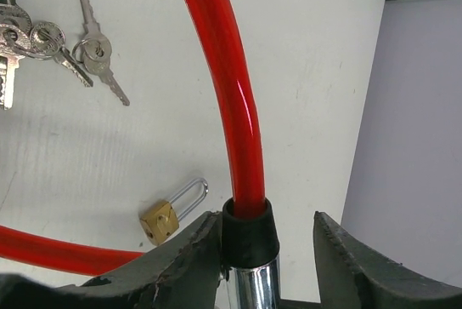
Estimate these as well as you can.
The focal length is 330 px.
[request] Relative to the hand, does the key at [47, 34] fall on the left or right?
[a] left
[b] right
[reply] [a]
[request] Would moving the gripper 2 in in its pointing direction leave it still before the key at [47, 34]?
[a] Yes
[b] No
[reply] [a]
